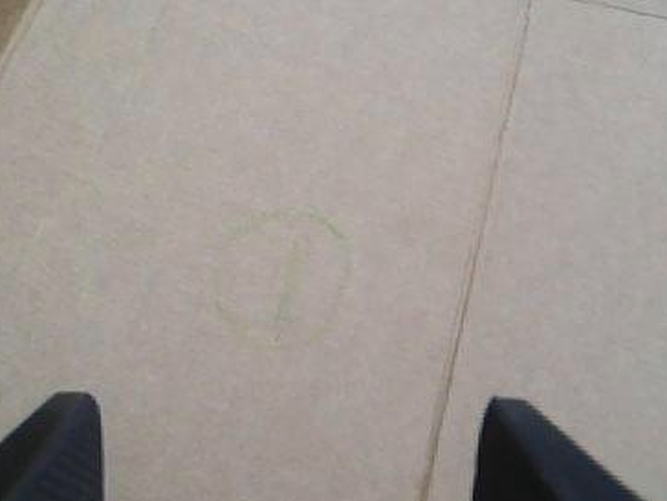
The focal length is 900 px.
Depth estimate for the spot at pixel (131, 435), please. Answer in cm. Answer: The spot at pixel (131, 435) is at a depth of 29.9 cm.
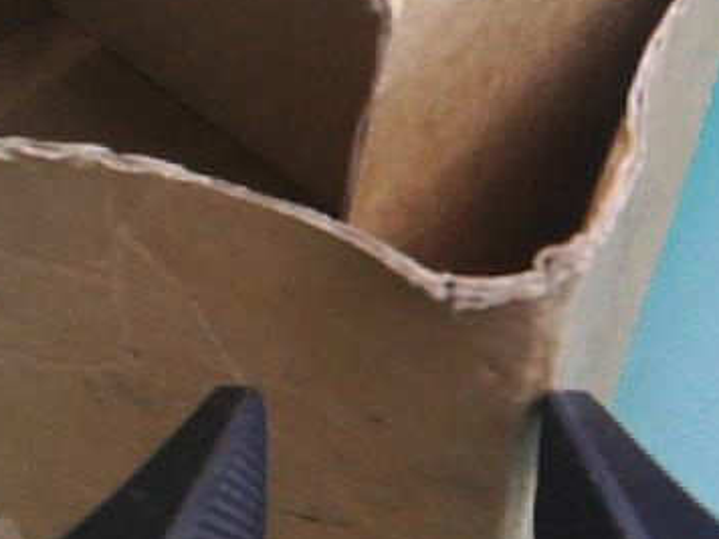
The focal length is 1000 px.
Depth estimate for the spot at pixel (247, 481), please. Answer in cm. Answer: The spot at pixel (247, 481) is at a depth of 10.9 cm.
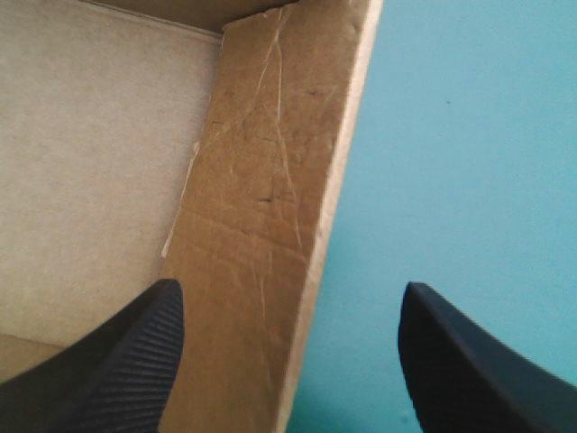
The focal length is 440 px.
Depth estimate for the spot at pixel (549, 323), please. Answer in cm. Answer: The spot at pixel (549, 323) is at a depth of 24.6 cm.
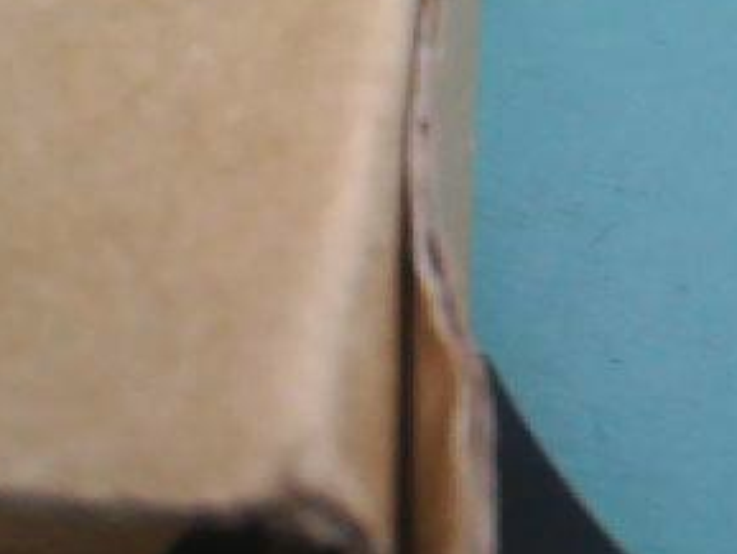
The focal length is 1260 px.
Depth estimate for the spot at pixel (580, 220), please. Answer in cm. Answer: The spot at pixel (580, 220) is at a depth of 30.0 cm.
